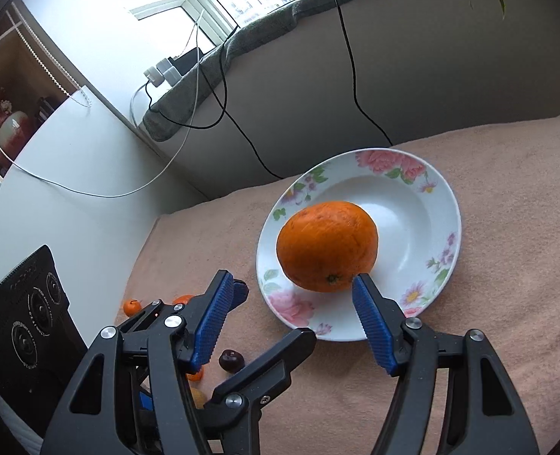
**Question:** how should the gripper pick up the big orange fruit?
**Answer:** close the fingers gently around its sides so it doesn't get squashed or roll away.

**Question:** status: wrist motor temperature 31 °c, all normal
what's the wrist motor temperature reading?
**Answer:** 31 °c

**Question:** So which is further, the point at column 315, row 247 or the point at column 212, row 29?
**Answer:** point at column 212, row 29

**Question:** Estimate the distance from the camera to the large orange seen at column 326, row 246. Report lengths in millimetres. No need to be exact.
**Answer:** 145

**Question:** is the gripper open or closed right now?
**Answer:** it's open, with its two blue-tipped fingers spread apart.

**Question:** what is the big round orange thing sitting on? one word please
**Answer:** plate

